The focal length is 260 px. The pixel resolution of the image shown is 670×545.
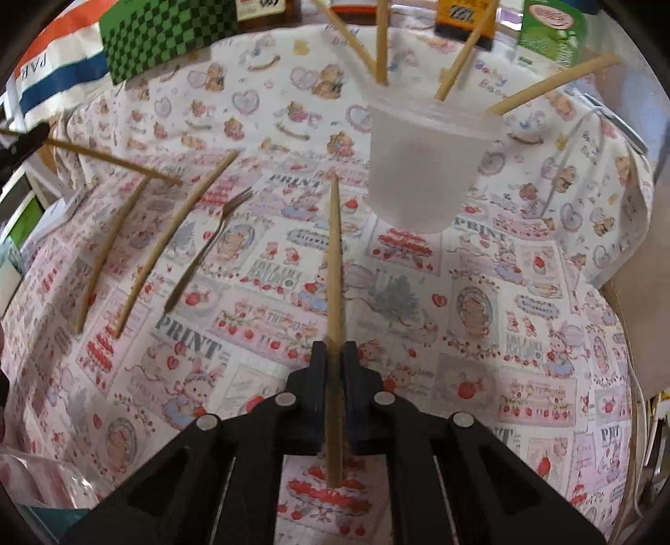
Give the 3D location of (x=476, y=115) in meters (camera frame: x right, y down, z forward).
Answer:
(0.077, -0.091, 0.101)

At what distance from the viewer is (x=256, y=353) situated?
130 millimetres

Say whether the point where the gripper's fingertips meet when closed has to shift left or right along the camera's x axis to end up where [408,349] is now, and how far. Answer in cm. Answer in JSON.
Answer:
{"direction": "right", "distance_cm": 4.0}

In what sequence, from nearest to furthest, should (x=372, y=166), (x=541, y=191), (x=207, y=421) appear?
1. (x=207, y=421)
2. (x=372, y=166)
3. (x=541, y=191)

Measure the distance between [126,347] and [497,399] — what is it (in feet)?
0.759

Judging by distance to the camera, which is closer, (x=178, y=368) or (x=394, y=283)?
(x=178, y=368)

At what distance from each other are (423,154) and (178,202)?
0.720 ft

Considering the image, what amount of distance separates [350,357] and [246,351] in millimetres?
62

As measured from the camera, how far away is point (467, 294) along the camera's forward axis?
6.06 inches

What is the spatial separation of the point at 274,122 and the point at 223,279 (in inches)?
7.36

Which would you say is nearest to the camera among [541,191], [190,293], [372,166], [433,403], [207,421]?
[207,421]

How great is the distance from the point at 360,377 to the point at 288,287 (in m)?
0.082

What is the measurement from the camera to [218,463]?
0.055 m

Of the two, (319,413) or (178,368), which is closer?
(319,413)

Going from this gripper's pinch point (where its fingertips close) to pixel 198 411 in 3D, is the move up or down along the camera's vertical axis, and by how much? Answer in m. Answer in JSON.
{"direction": "down", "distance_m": 0.031}

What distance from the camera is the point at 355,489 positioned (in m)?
0.090

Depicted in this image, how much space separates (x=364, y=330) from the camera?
140mm

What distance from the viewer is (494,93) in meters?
0.140

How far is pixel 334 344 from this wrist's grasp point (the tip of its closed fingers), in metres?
0.007

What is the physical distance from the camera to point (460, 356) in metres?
0.129

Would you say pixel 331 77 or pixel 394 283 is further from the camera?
pixel 331 77

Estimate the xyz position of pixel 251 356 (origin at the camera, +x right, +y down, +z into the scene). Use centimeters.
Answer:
(-4.4, 4.0, 12.9)

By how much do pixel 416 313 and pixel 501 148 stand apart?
18.9 centimetres

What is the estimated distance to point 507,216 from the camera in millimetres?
207

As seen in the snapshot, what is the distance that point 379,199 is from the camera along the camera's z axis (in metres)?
0.185

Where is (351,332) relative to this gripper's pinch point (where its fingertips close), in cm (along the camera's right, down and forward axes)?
(0.9, -0.9, 0.9)

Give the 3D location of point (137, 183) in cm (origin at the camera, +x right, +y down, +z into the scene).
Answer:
(-25.3, -12.9, 24.3)
